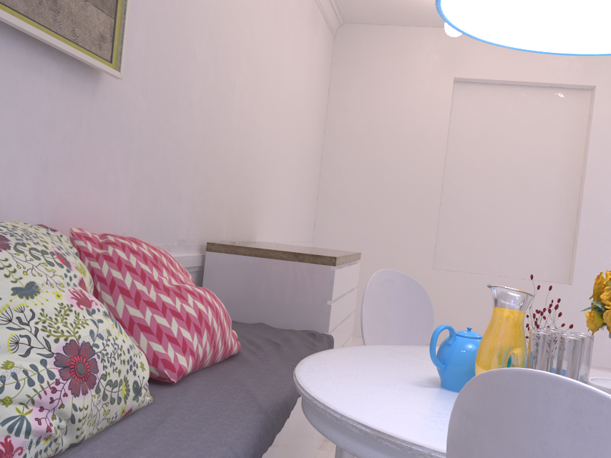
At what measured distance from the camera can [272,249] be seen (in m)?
3.17

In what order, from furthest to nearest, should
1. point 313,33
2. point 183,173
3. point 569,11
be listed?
point 313,33
point 183,173
point 569,11

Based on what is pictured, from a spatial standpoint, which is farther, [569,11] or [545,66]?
[545,66]

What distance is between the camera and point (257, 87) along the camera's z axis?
152 inches

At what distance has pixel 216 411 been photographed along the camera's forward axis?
1606 mm

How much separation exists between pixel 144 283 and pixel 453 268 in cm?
450

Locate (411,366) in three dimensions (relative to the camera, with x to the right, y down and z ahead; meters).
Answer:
(0.28, 0.37, 1.68)

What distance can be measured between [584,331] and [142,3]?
15.7 feet

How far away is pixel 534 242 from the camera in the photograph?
19.1 feet

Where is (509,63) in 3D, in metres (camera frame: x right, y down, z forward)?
(1.85, -1.49, 5.76)

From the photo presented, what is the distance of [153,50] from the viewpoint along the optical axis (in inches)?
97.7

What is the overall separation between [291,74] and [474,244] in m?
2.47

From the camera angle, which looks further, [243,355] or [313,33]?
[313,33]

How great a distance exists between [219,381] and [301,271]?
1.20 metres

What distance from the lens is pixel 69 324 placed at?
1.30 meters

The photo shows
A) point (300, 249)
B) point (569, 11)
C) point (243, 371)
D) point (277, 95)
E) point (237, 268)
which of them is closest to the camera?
point (569, 11)

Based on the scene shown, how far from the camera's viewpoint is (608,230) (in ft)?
18.3

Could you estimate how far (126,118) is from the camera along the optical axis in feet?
7.65

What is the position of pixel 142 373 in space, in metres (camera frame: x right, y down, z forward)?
(-0.39, 0.34, 1.50)

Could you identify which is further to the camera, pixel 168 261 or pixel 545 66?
pixel 545 66

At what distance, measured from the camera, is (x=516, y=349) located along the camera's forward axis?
129 centimetres

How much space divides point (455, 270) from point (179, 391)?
4580 millimetres

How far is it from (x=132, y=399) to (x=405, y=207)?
15.4 feet
